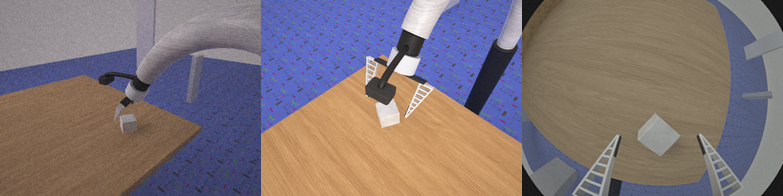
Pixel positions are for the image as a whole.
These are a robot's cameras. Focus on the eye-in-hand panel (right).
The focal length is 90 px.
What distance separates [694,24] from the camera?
22.4 cm

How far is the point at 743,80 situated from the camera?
3.581 feet

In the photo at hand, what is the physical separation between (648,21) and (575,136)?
0.388 meters

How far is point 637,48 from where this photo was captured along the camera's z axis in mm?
197

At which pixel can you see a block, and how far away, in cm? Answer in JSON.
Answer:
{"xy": [658, 135], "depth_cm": 14.3}

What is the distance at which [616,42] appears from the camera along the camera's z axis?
19.1cm

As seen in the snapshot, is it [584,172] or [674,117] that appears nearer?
[674,117]

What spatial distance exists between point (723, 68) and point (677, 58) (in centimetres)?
17.5

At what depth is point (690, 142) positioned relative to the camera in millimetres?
204

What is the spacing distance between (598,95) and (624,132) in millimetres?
102

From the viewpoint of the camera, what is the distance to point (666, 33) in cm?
20.8

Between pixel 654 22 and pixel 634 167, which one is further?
pixel 654 22

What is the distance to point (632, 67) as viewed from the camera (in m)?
0.194

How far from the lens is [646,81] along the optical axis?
0.197m

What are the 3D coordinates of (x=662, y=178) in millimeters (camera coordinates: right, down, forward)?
(29, 238, 192)

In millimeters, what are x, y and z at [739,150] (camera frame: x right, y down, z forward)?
(1860, 1129, 1053)

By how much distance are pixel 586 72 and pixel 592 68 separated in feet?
0.068

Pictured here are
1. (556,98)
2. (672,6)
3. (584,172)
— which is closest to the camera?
(556,98)
